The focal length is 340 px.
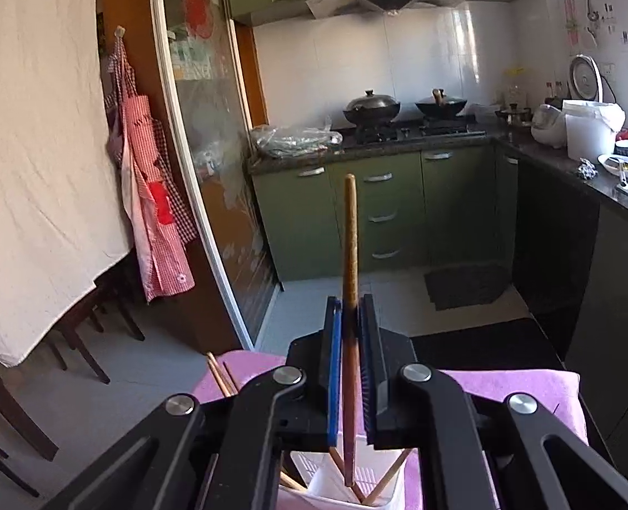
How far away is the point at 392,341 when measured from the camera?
99 millimetres

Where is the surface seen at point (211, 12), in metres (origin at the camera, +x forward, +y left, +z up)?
(1.330, 0.542, 1.179)

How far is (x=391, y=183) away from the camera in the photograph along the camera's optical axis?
5.534 ft

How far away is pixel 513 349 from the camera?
128.2 centimetres

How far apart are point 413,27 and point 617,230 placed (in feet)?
5.77

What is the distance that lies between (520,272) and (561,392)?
4.173 ft

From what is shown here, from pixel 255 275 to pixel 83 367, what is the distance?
1.29 metres

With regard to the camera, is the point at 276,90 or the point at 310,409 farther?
the point at 276,90

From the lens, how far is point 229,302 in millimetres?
1419

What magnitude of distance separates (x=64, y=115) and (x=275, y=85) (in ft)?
4.70

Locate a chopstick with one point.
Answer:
(350, 238)

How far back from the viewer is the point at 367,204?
5.766 feet

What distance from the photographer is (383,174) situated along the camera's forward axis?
166.6 centimetres

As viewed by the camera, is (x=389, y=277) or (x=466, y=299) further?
(x=389, y=277)

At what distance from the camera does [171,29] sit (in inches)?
40.51

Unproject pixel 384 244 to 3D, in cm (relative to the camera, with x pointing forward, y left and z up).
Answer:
(186.7, -38.8, 5.5)

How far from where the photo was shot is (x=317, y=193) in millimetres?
1761

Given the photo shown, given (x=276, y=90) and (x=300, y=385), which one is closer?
(x=300, y=385)
